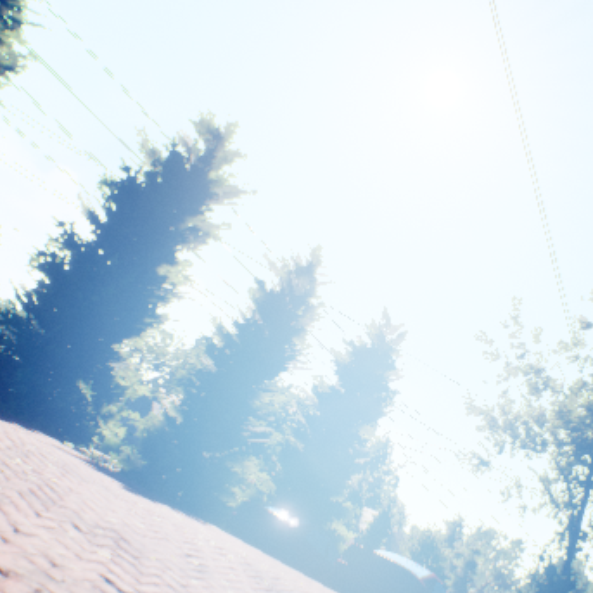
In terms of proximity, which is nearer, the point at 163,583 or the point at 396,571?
the point at 163,583

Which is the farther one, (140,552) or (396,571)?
(396,571)

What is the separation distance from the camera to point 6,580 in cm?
269

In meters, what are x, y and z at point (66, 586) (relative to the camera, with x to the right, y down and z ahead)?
(-1.21, 1.58, 2.99)

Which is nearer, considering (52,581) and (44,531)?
(52,581)

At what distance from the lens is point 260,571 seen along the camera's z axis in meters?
6.30

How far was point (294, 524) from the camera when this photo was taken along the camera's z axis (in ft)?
44.0

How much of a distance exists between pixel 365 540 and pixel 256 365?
145 ft

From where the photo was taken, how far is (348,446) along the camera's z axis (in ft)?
73.3

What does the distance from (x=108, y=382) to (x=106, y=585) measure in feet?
39.9

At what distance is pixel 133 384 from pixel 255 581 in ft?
33.4

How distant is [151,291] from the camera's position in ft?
53.3

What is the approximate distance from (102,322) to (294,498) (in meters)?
9.95

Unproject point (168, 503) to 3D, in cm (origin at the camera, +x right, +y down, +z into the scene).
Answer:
(-223, 379, 993)

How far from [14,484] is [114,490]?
2553 millimetres

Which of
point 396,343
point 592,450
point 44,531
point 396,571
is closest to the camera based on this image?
point 44,531

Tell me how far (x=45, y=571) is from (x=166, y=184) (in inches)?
531

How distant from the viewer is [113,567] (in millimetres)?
3722

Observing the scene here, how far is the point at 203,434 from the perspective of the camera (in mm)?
18424

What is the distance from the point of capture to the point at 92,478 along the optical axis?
23.7 ft

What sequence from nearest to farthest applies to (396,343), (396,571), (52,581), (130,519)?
1. (52,581)
2. (130,519)
3. (396,571)
4. (396,343)

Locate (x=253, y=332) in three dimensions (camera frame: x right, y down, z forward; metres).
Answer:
(-1.30, 1.36, 18.74)

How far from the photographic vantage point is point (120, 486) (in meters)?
8.17
